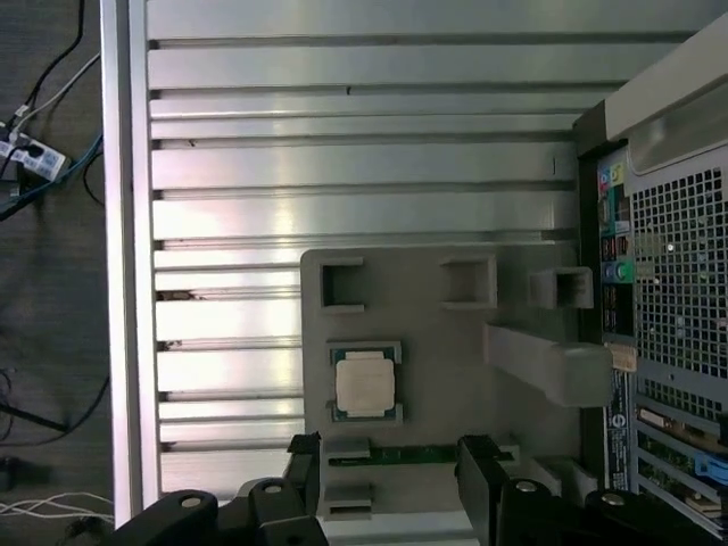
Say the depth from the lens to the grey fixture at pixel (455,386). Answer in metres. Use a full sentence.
The grey fixture at pixel (455,386) has a depth from the camera of 0.349 m.
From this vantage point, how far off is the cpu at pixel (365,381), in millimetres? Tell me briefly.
The cpu at pixel (365,381) sits 332 mm from the camera.
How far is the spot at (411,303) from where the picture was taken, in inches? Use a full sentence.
The range from the camera to the spot at (411,303) is 13.7 in.
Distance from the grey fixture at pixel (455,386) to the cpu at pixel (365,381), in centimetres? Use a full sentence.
Going straight from the cpu at pixel (365,381) to the grey fixture at pixel (455,386) covers 7.2 cm.
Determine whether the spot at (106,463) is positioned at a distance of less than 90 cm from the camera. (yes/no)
No.
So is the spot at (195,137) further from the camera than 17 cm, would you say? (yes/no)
Yes.
